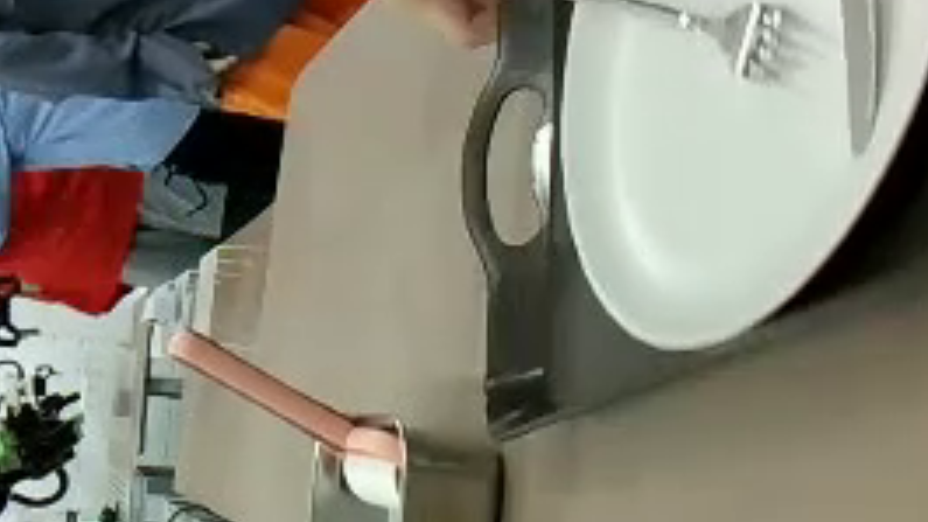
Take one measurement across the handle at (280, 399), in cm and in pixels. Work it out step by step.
Physical span ~ 11.0 cm
Edge pixels: (171, 337), (351, 440)
Span in pixels = sqrt((351 - 171)**2 + (440 - 337)**2) = 207 px
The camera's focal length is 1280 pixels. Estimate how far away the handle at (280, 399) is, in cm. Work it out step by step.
Distance = focal length * physical span / span in pixels = 1280 * 11.0 / 207 = 68.0 cm
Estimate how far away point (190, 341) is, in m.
0.659
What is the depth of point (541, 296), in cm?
60.9
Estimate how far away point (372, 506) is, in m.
0.777
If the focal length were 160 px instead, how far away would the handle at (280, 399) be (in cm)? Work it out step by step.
Distance = focal length * physical span / span in pixels = 160 * 11.0 / 207 = 8.5 cm
